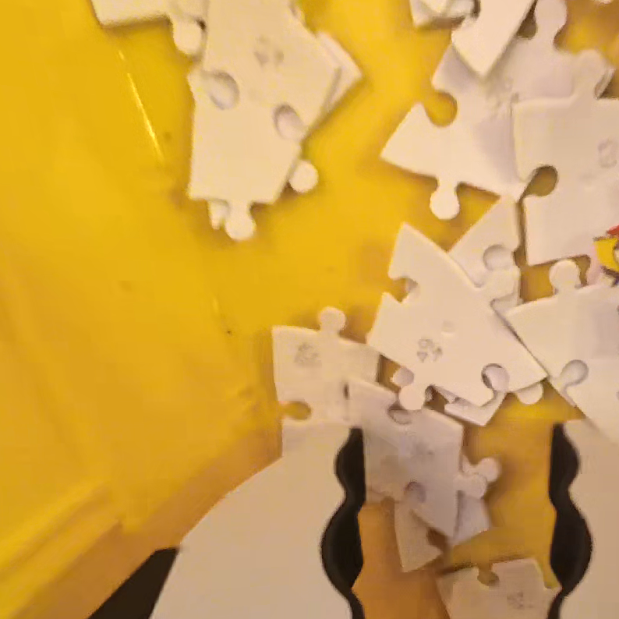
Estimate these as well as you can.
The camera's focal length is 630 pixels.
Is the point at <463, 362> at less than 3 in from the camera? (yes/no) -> No.
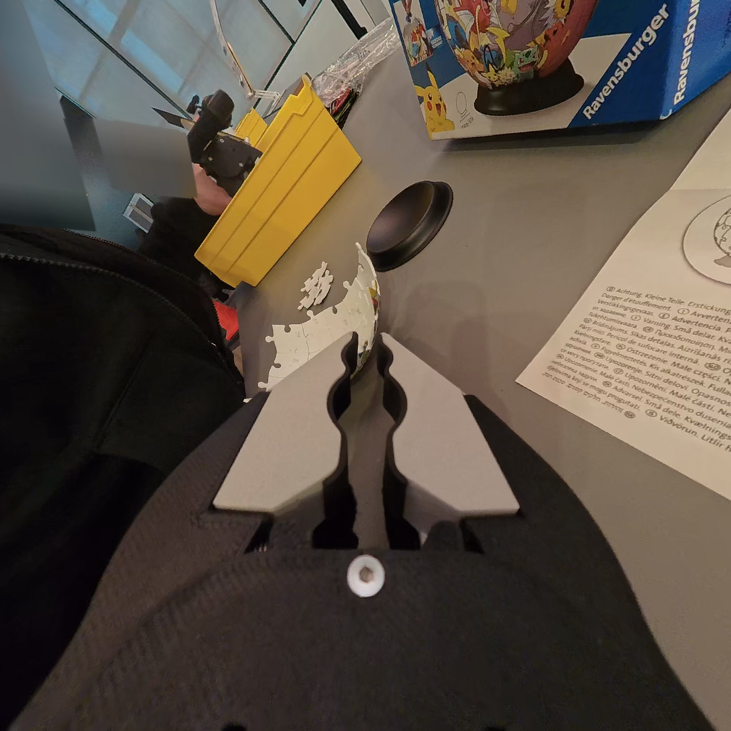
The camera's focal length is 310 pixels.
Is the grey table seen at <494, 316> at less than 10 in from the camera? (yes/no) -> Yes.
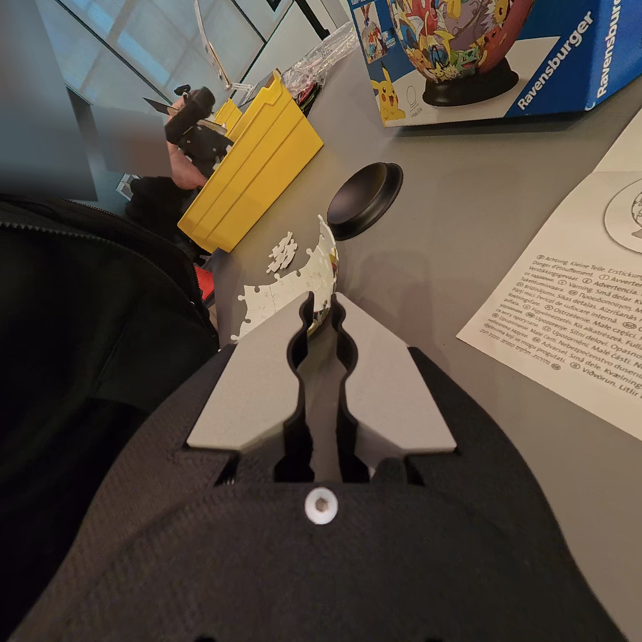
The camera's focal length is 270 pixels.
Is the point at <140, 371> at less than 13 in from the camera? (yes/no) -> Yes.
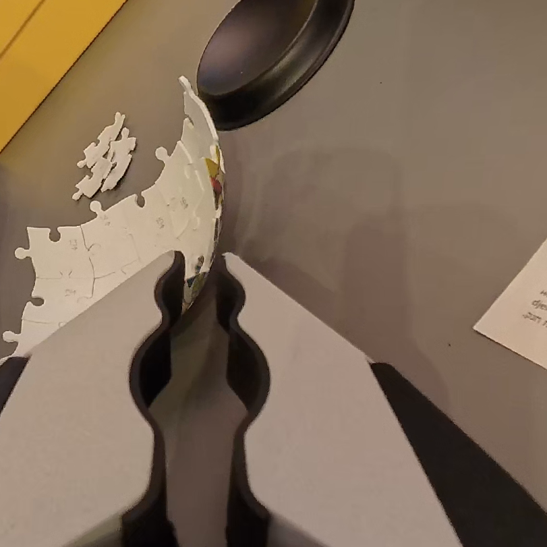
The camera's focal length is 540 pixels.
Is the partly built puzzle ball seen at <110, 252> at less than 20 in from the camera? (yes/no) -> Yes.
